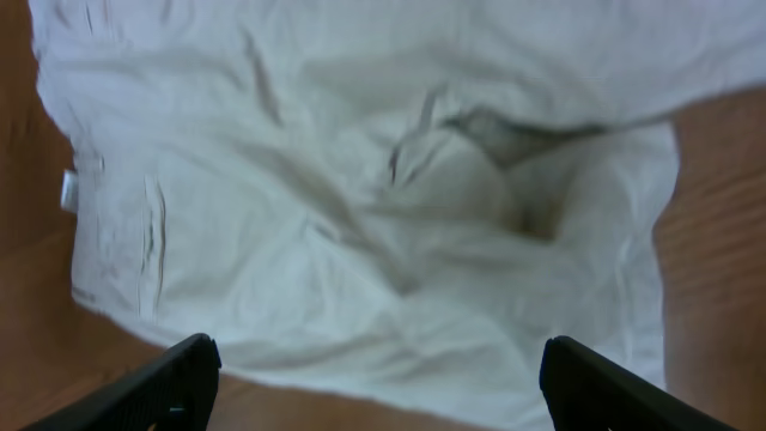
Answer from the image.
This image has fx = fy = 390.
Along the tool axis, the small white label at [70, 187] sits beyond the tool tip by 294 mm.
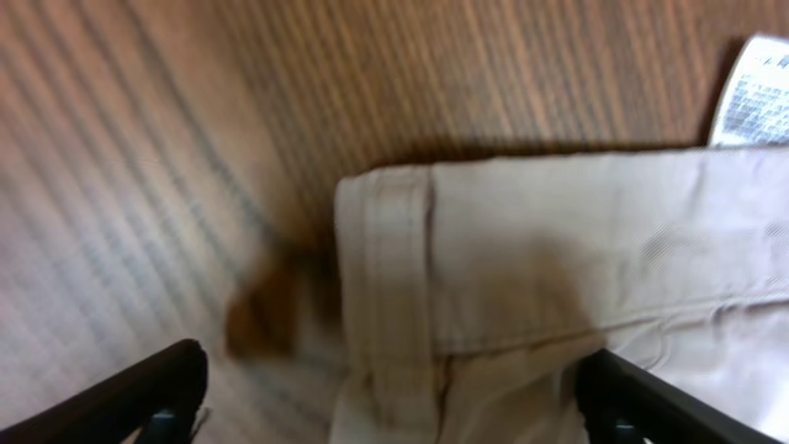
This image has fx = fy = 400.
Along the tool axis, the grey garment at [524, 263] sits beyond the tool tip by 16 mm.
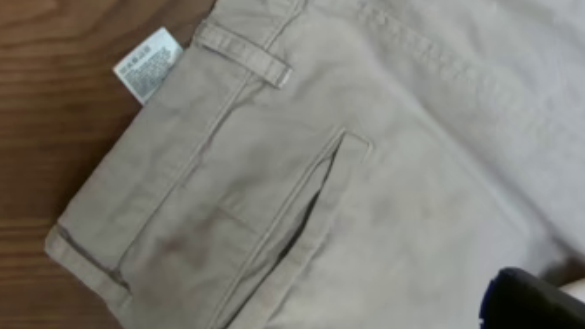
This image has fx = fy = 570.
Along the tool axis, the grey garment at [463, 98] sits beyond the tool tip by 206 mm.
